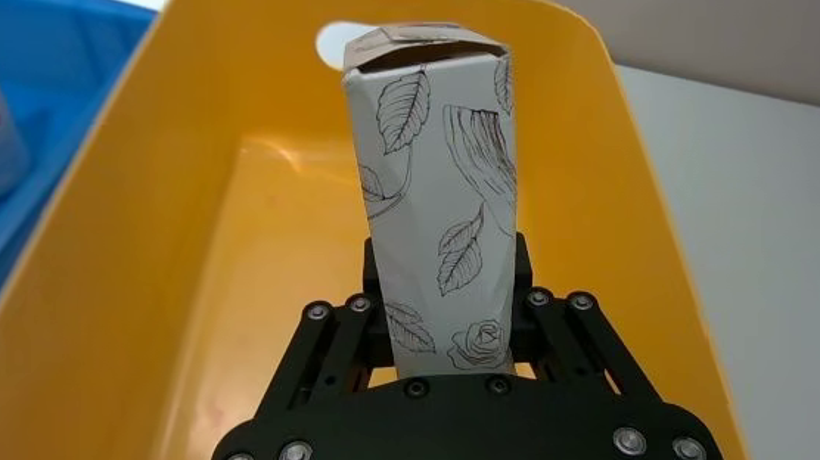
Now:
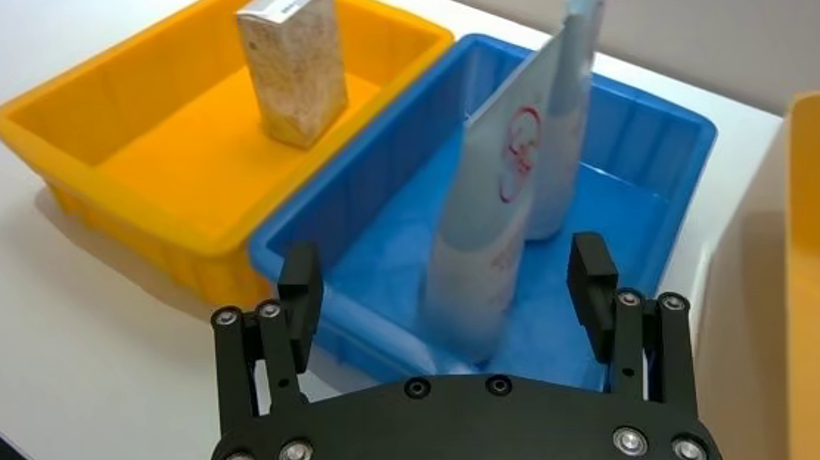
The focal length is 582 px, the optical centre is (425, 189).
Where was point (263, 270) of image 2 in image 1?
out of view
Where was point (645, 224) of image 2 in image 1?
hidden
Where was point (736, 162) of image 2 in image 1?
hidden
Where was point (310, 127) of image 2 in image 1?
out of view
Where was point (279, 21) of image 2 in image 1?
out of view
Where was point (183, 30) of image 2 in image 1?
out of view
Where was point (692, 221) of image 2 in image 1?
hidden
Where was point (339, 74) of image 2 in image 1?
out of view
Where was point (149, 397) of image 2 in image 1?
out of view
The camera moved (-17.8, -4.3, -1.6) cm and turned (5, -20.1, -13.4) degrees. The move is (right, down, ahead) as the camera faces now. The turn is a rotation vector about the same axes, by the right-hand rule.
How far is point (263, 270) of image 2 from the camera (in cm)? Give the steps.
Match in image 1: out of view, so can't triangulate
Depth by eye ≈ 26.7 cm
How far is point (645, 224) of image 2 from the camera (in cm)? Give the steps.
Match in image 1: hidden, so can't triangulate
Depth by eye ≈ 38.7 cm
